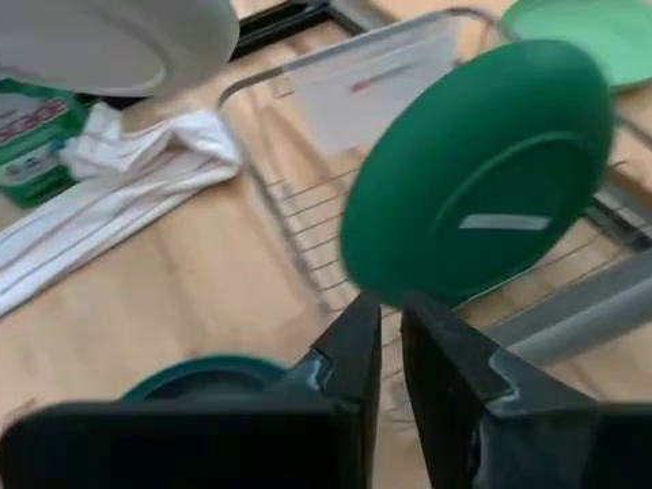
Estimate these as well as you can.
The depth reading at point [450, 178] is 272 mm.
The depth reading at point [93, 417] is 35 mm.
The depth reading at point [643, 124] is 566 mm.
